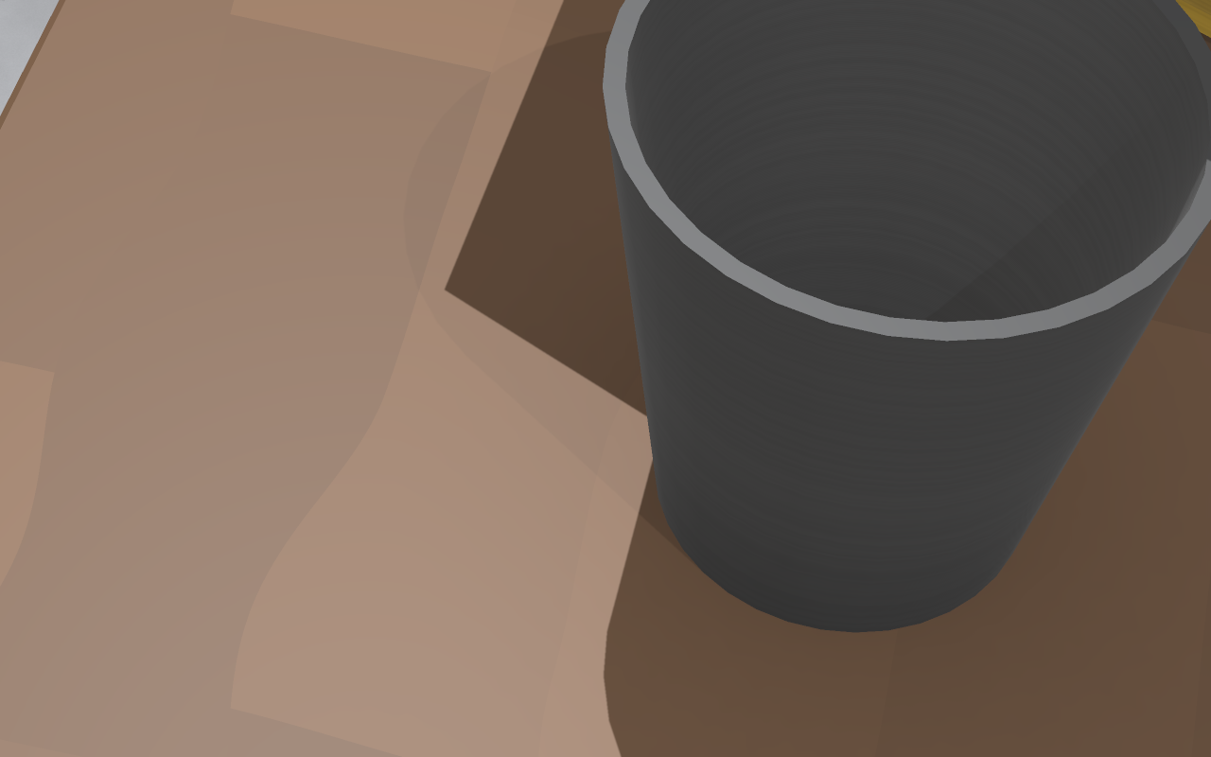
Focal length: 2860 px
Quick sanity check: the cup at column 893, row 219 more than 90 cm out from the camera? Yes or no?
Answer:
no
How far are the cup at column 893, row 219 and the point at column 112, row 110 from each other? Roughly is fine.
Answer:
14 cm
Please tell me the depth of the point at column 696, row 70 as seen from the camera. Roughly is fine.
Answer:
41 cm
